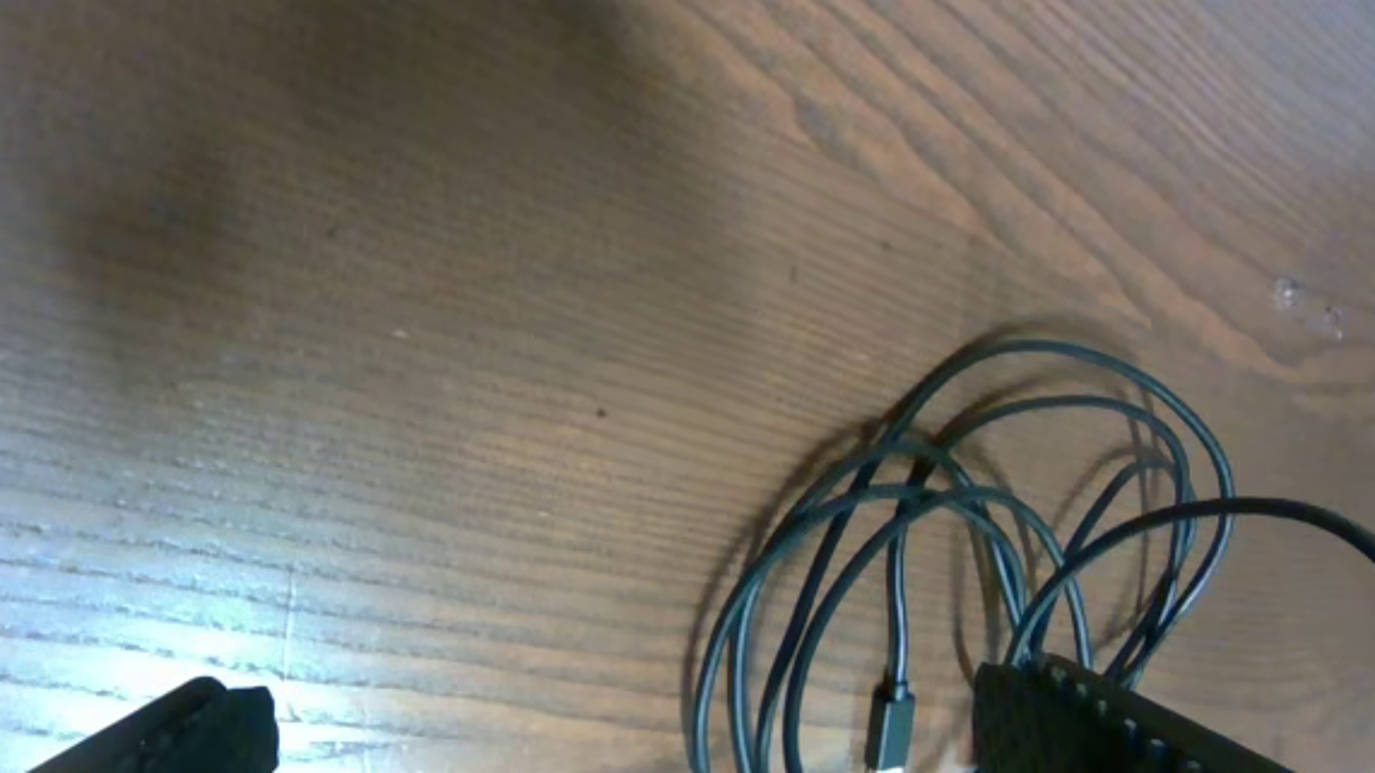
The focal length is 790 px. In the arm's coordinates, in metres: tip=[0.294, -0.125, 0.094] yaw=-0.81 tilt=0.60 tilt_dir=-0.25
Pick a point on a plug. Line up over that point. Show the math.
Plug: at (892, 716)
Spot straight below the gripper: (392, 515)
Gap right in the picture ≈ 0.166 m
Gap up in the picture ≈ -0.089 m
Picture right, in the arm's axes = (cos(yaw), sin(yaw)) = (cos(-0.81), sin(-0.81)) = (0.689, -0.724)
Picture up, in the arm's axes = (-sin(yaw), cos(yaw)) = (0.724, 0.689)
Move = gap right × picture right + gap up × picture up = 0.166 × (0.689, -0.724) + (-0.089) × (0.724, 0.689) = (0.050, -0.182) m
Target = tip + move = (0.294, -0.125) + (0.050, -0.182) = (0.344, -0.307) m
Distance to move = √(0.050² + (-0.182)²) = 0.189 m
Already lined up (within 0.02 m)? 0.189 ≥ 0.02, so no
